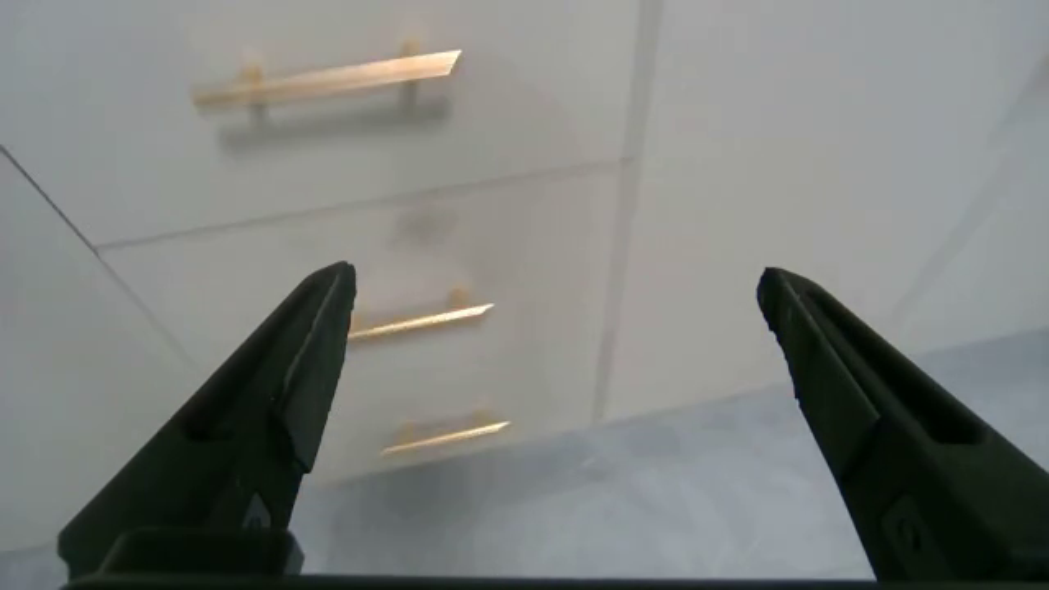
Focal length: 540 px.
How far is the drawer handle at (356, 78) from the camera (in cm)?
37.1
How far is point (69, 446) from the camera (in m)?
0.579
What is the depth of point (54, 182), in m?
0.384
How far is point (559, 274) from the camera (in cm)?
58.5
